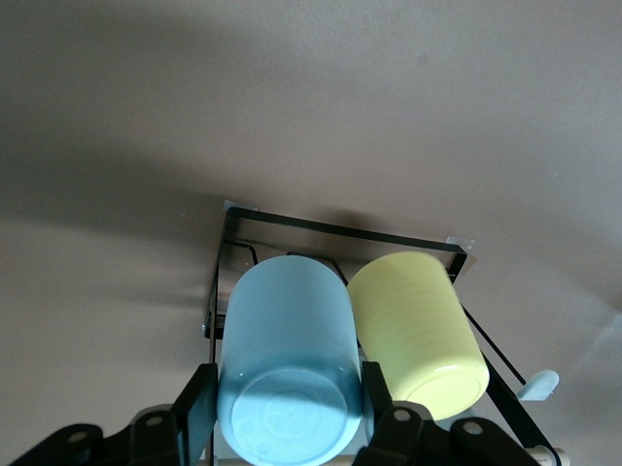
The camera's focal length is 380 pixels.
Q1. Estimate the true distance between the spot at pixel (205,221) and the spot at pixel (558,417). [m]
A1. Around 0.648 m.

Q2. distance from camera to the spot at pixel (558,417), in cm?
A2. Approximately 60.6 cm.

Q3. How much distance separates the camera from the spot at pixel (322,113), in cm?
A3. Around 27.9 cm.

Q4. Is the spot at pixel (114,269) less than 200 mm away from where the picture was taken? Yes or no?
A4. No

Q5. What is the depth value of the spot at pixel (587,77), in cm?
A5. The spot at pixel (587,77) sits about 30.9 cm away.

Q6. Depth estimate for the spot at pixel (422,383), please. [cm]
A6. About 18.4 cm from the camera.

